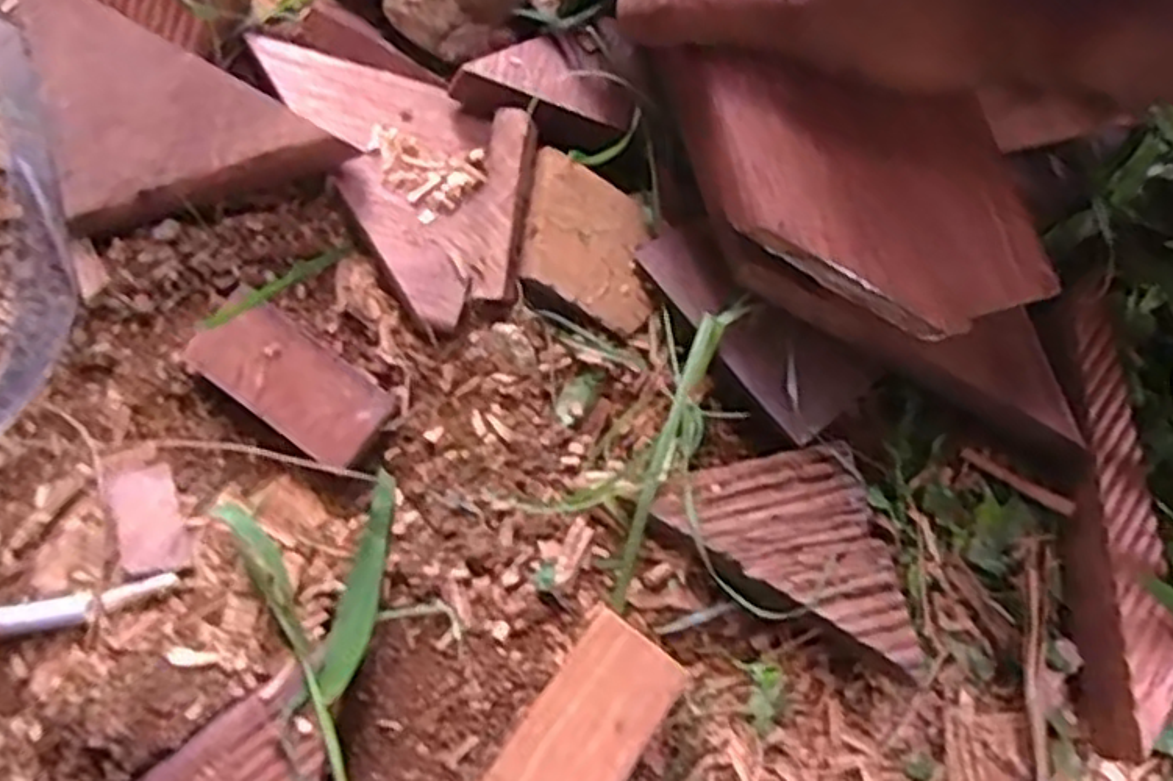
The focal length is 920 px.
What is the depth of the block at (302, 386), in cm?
30.2
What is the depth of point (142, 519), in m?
0.290
